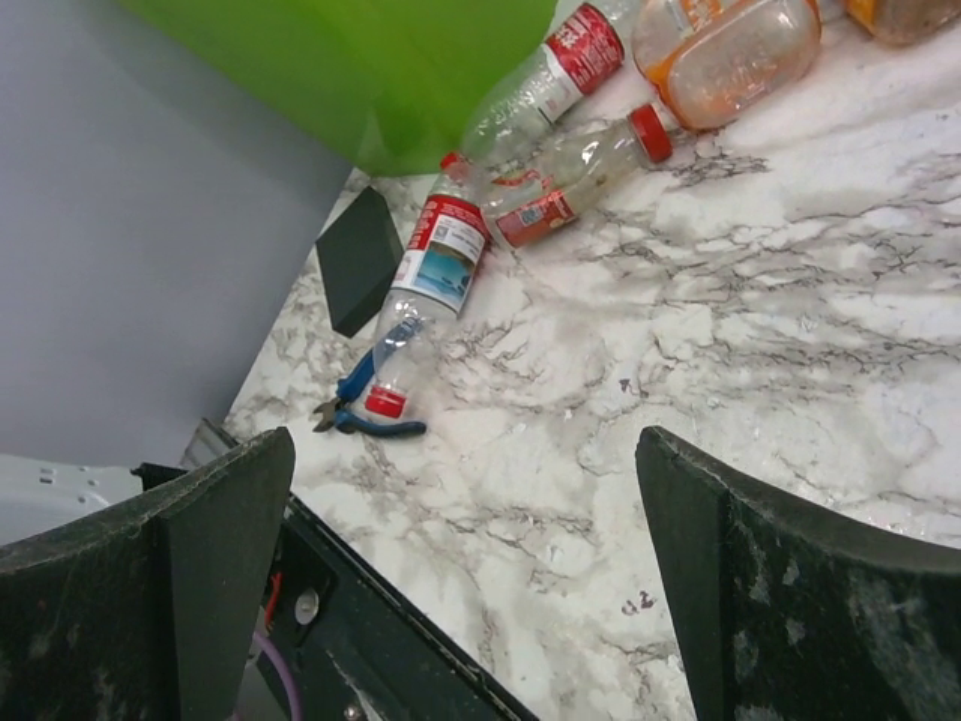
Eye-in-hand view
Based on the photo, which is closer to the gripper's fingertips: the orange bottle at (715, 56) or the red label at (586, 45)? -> orange bottle
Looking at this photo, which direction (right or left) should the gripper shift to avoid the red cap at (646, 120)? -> left
